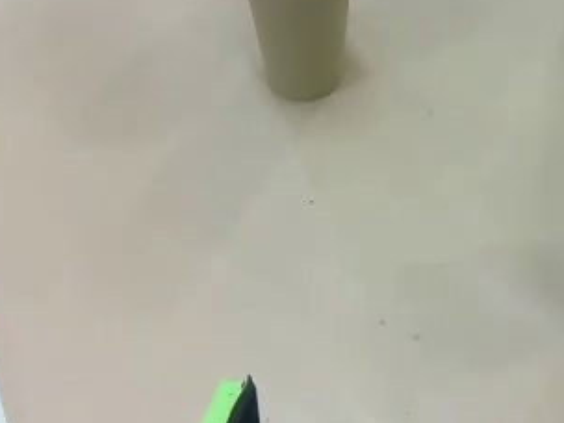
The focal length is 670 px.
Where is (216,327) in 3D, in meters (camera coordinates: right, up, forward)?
(-0.047, -0.081, 0.463)

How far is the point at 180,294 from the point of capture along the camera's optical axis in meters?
0.478

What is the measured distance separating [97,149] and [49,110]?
7.3 centimetres

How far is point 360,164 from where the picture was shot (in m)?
0.518

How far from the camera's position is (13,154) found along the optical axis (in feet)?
1.826

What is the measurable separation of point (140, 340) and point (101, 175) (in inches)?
5.81

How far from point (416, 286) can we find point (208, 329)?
15.0 cm

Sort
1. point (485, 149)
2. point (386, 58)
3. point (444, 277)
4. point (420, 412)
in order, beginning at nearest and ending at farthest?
point (420, 412)
point (444, 277)
point (485, 149)
point (386, 58)

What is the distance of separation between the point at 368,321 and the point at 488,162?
6.51 inches

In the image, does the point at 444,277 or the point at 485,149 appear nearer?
the point at 444,277

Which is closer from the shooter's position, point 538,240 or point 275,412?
point 275,412

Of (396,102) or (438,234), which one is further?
(396,102)

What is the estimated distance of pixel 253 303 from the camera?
1.541 ft

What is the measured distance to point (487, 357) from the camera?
1.418ft

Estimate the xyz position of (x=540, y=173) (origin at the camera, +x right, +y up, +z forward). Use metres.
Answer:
(0.205, 0.030, 0.499)

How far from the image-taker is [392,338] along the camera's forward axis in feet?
1.464

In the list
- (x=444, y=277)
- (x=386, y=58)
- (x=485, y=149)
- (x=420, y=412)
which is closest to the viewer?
(x=420, y=412)

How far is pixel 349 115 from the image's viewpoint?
0.542 m

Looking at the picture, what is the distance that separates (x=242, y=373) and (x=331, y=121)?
21.8 cm

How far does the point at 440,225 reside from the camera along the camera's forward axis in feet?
1.591

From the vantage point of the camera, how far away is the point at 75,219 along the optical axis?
517 mm

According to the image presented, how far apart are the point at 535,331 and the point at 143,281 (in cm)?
28.5

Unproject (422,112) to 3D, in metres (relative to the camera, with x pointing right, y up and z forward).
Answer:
(0.115, 0.082, 0.537)
